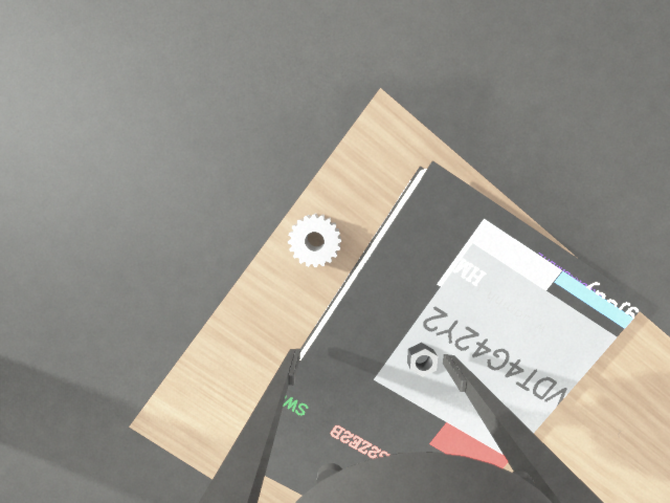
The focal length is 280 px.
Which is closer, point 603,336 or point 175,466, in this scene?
point 603,336

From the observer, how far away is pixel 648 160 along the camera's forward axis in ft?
0.48

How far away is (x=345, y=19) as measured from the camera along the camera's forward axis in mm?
136

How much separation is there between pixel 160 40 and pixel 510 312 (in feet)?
0.71

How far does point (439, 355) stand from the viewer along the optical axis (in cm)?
14.3

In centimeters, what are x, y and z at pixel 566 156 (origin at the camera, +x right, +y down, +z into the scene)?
(11.9, -4.9, 14.6)

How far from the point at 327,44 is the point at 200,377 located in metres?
0.20

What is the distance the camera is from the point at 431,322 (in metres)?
0.14

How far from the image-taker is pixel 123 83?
0.14m

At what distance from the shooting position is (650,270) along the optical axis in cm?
15.6

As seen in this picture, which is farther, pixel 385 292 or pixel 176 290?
pixel 176 290

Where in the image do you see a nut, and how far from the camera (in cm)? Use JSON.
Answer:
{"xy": [426, 364], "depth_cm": 14.1}

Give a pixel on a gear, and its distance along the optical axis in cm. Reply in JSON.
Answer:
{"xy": [313, 253], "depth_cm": 14.0}

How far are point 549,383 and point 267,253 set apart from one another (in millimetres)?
162

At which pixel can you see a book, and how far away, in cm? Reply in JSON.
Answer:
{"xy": [450, 305], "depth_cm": 13.9}

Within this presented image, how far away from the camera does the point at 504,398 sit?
0.483 feet

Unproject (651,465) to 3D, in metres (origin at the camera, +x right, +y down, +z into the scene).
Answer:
(0.199, 0.134, 0.178)

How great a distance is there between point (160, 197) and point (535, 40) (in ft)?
0.67

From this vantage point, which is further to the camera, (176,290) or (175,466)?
(175,466)

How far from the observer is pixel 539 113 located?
0.14 meters
